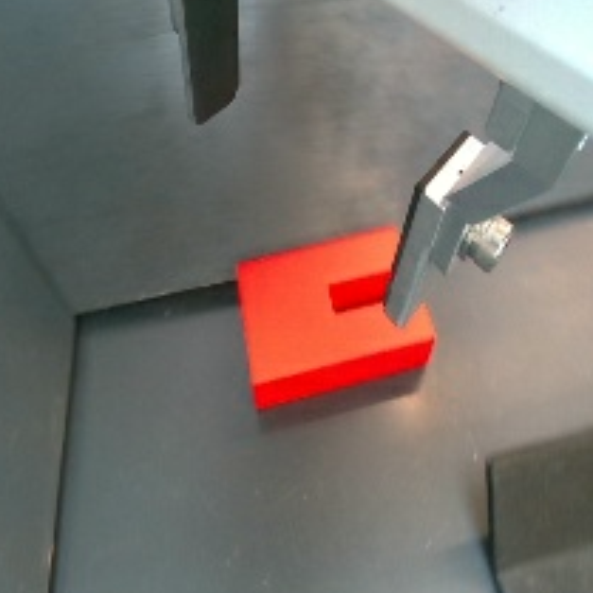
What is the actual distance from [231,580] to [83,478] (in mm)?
90

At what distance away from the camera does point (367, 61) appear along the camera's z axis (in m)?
0.27

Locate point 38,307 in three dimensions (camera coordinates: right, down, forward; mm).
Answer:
(-150, 5, 249)

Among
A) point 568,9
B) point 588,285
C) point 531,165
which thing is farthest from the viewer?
point 588,285

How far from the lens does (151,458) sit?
0.24 m

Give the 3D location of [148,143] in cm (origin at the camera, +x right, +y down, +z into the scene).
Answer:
(-8.9, -7.0, 26.1)

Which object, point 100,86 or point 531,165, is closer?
point 531,165

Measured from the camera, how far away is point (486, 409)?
0.816ft

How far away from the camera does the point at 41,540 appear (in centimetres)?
20.6

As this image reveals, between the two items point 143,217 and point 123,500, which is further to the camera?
point 143,217

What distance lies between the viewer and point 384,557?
21.6 centimetres

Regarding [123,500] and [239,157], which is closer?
[123,500]

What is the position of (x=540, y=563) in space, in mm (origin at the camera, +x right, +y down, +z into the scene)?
(109, 90, 208)

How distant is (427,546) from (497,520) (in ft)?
0.11

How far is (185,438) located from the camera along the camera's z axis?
0.24 meters

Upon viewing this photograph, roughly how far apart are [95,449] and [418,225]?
0.20 m

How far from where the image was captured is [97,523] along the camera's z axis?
22.2cm

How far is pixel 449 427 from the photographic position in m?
0.24

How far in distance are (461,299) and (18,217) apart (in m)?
0.27

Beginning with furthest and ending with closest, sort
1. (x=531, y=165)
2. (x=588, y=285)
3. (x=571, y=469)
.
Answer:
(x=588, y=285)
(x=571, y=469)
(x=531, y=165)

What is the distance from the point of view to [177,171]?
0.27m

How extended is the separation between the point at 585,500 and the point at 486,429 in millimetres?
48
